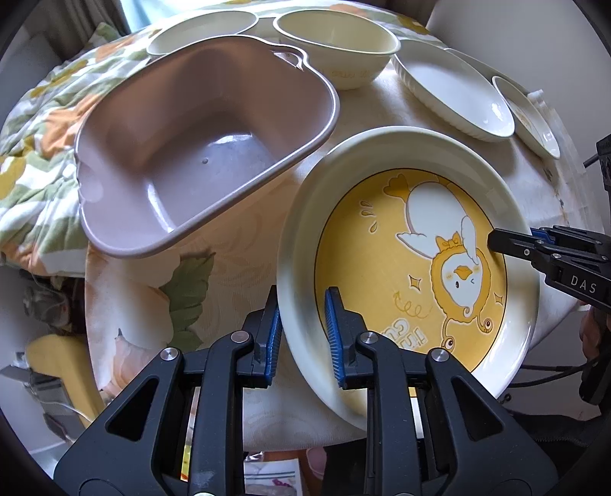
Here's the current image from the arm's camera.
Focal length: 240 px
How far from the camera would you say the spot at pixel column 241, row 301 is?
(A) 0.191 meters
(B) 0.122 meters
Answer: B
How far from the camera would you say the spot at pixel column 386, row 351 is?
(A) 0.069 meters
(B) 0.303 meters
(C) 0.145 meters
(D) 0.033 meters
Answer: A
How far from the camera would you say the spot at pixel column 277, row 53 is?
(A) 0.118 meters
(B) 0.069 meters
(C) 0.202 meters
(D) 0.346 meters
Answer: A
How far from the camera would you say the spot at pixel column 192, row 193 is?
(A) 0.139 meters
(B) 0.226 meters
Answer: A
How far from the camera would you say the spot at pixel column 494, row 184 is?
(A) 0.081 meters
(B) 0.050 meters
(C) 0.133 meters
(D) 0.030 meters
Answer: C
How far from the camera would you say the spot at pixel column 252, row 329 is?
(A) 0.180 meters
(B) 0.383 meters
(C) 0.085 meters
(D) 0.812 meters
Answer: C
